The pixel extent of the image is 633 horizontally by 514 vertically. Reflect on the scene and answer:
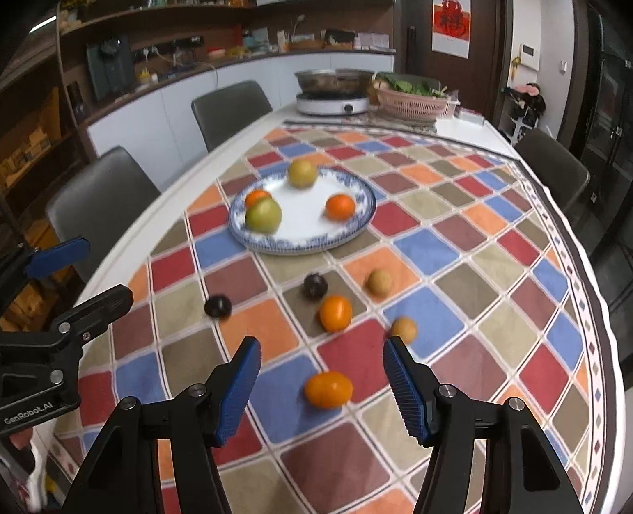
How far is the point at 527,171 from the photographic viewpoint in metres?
0.485

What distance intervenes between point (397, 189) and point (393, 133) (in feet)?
0.977

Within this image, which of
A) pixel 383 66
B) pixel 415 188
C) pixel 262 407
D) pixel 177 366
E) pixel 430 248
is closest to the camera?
pixel 262 407

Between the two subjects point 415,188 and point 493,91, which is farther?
point 493,91

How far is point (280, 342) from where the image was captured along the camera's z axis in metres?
0.228

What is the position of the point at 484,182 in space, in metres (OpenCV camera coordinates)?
(0.339, -0.158, 0.418)

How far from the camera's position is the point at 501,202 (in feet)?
1.226

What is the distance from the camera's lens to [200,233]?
350mm

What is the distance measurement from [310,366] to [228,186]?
0.359 metres

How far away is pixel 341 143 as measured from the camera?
542 millimetres

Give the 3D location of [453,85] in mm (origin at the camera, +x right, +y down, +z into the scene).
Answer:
(1169, -1529, 1590)

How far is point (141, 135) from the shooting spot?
0.747 metres

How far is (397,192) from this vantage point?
0.388 meters

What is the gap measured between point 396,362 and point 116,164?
0.913 meters

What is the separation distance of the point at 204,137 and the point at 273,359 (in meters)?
0.800

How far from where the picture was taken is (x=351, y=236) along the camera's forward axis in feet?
0.979

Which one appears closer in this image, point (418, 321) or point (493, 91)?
point (418, 321)

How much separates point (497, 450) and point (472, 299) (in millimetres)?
230

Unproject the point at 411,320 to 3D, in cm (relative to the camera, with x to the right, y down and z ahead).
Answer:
(8.6, 5.7, 21.2)

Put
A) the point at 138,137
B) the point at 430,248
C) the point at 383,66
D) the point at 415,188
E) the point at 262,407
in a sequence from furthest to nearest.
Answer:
1. the point at 383,66
2. the point at 138,137
3. the point at 415,188
4. the point at 430,248
5. the point at 262,407

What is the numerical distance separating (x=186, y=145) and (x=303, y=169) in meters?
0.952

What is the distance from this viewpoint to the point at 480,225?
1.075 feet

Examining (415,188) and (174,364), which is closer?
(174,364)
